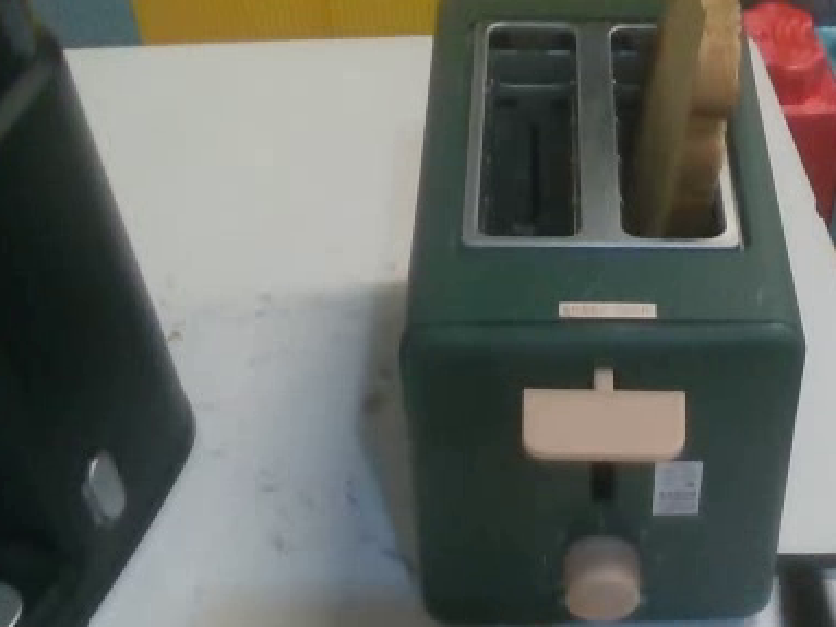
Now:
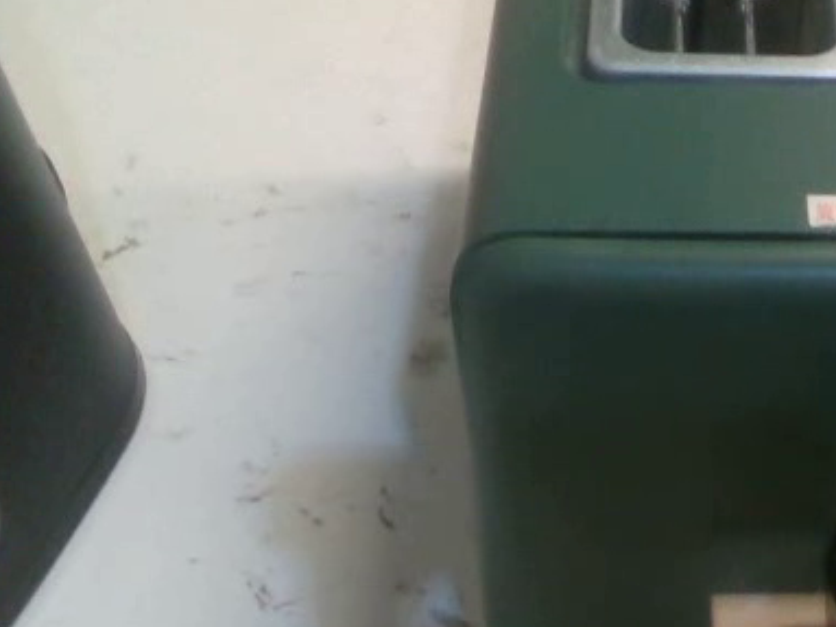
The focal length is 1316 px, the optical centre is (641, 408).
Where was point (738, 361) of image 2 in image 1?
[531, 378]
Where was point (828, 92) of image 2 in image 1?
[572, 253]
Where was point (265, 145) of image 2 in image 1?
[259, 269]
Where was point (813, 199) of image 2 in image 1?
[561, 304]
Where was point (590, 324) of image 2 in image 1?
[462, 363]
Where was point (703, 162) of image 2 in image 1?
[513, 289]
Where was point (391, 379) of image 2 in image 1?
[351, 416]
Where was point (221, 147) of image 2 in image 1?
[230, 271]
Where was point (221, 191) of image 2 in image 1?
[232, 300]
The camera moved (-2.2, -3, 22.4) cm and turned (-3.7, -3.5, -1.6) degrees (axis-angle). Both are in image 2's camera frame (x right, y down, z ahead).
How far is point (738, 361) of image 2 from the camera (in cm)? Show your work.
Match in image 1: (531, 378)
Lens distortion: small
Corrected for the turn = (531, 378) rotated by (3.7, 3.5, 1.6) degrees = (613, 291)
Parallax in x = 613 - 738 = -125 px
Pixels from centre = 613 - 641 = -28 px
Depth = (focal length * move right - pixels from centre * move ahead) / parallax = (1316 * (-2.2) - (-28) * 22.4) / (-125) = (-2895.2 - (-627.2)) / (-125) = -2268 / (-125) = 18.1 cm
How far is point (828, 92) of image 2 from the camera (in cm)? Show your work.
Match in image 1: (572, 253)
Lens distortion: small
Corrected for the turn = (572, 253) rotated by (3.7, 3.5, 1.6) degrees = (658, 166)
Parallax in x = 658 - 828 = -170 px
Pixels from centre = 658 - 641 = 17 px
Depth = (focal length * move right - pixels from centre * move ahead) / parallax = (1316 * (-2.2) - 17 * 22.4) / (-170) = (-2895.2 - 380.8) / (-170) = -3276 / (-170) = 19.3 cm
